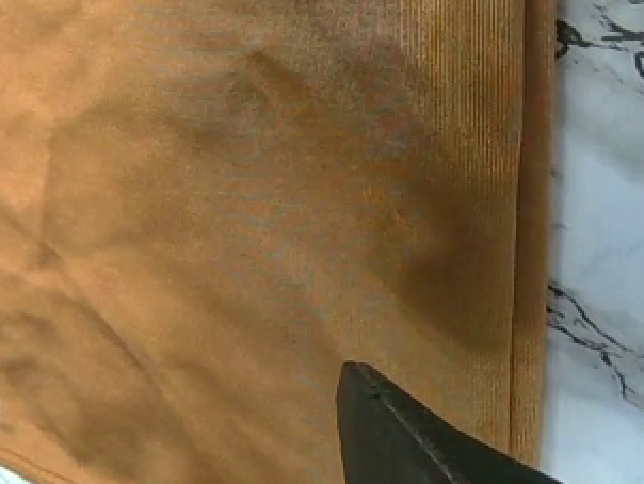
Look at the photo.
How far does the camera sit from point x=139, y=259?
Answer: Approximately 0.206 metres.
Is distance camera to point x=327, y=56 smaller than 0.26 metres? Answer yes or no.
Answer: Yes.
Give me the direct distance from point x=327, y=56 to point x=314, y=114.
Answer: Approximately 0.012 metres.
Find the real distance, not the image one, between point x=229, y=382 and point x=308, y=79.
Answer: Approximately 0.085 metres.
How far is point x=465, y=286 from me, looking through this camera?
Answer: Approximately 0.155 metres.
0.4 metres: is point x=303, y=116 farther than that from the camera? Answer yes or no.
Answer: No.
